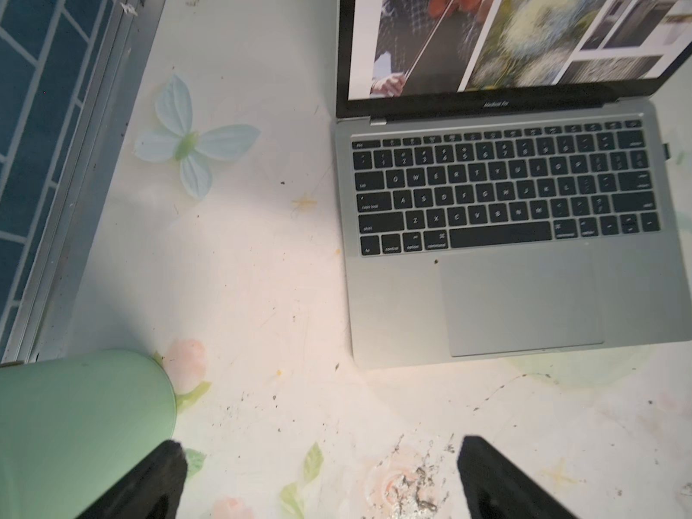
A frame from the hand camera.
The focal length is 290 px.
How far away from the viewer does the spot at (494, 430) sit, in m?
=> About 0.260 m.
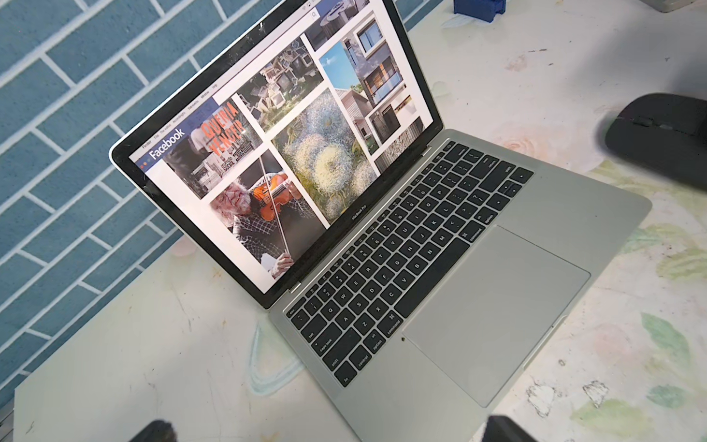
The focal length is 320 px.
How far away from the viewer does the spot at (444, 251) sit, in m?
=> About 0.333 m.
